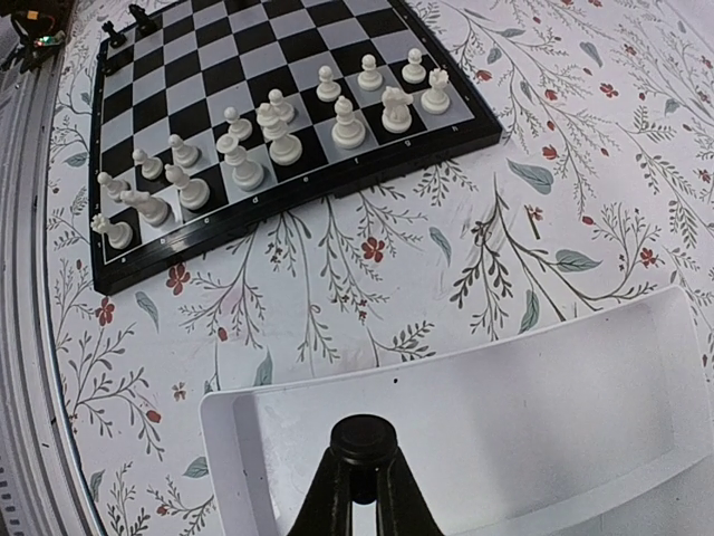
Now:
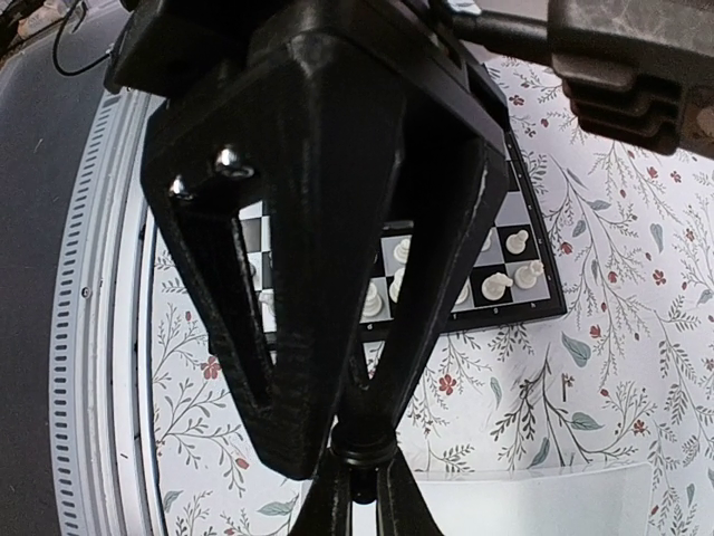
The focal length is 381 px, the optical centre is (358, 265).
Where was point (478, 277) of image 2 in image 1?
[374, 112]
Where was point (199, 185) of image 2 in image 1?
moved
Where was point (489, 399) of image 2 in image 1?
[435, 255]
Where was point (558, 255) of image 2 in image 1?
[475, 82]
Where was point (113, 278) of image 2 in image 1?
[13, 257]
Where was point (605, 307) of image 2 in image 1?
[552, 126]
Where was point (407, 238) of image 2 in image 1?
[284, 99]
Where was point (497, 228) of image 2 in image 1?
[388, 65]
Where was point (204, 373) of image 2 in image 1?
[100, 320]
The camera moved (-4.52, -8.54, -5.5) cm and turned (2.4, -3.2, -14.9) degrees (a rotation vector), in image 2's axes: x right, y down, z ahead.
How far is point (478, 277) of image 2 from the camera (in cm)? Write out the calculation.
In image 1: (374, 112)
Lens distortion: too large to triangulate
Depth by eye: about 27.9 cm
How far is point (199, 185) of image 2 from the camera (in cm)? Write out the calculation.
In image 1: it moved, so can't triangulate
Depth by eye: about 6.8 cm
